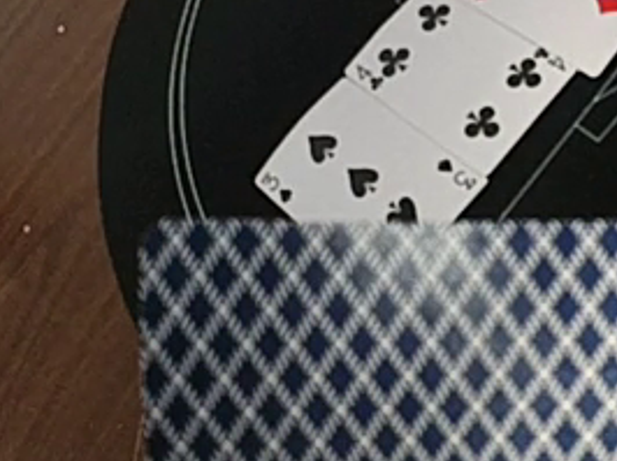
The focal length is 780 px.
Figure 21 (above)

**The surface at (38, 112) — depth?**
About 42.5 cm

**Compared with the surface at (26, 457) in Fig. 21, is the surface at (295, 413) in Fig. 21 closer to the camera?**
Yes

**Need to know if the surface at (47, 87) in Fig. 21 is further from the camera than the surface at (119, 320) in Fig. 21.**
Yes

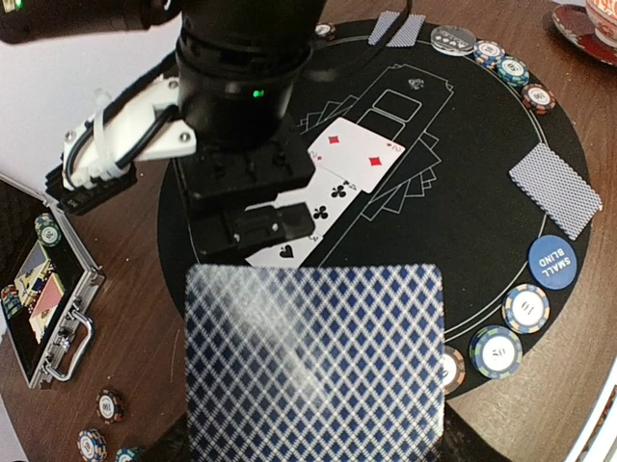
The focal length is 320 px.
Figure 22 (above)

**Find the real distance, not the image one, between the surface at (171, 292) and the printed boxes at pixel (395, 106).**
About 30.9 cm

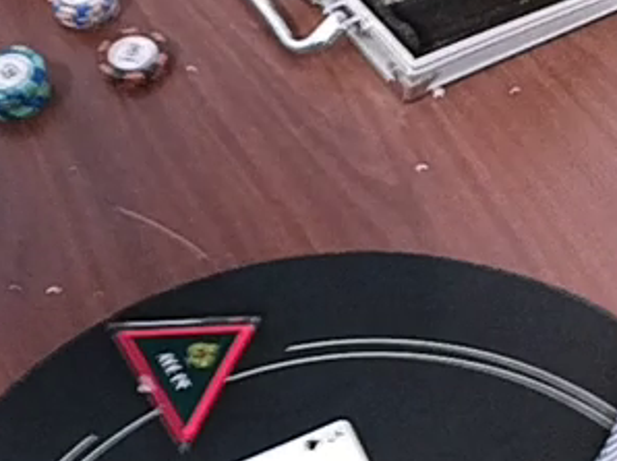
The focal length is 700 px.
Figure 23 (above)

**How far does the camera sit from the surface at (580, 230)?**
About 35.7 cm

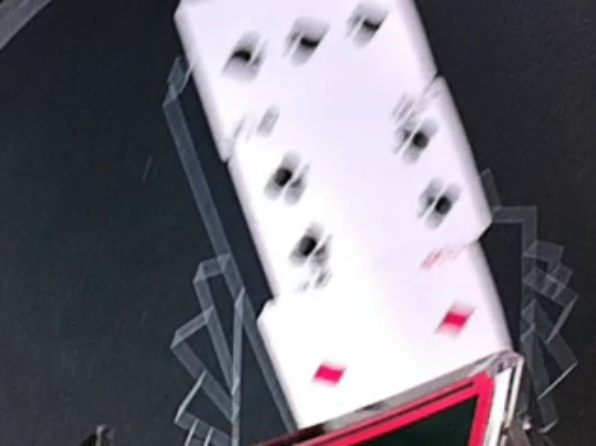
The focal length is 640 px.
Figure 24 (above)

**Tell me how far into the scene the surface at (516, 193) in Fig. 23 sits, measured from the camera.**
About 36.7 cm

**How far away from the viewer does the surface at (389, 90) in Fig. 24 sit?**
About 23.9 cm

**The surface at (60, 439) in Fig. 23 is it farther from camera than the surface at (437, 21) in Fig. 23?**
No

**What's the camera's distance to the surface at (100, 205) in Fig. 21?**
About 37.8 cm

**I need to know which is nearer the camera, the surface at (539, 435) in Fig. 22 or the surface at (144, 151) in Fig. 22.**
The surface at (144, 151) in Fig. 22

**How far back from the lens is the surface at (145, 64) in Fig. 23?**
About 38.9 cm

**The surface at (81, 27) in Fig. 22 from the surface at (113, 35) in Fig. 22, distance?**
About 45.4 cm

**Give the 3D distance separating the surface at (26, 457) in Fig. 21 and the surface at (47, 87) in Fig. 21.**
About 20.1 cm

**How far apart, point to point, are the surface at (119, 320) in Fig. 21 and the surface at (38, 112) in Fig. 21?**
About 14.4 cm

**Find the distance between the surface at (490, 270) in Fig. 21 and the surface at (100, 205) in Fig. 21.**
About 33.4 cm

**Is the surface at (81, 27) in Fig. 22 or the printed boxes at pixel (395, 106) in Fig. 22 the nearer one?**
The surface at (81, 27) in Fig. 22

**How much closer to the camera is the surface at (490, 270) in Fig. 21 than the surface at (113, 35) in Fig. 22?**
30.3 cm

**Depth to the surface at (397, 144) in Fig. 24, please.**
About 23.9 cm

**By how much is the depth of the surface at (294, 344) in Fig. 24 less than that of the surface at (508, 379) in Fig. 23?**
8.5 cm

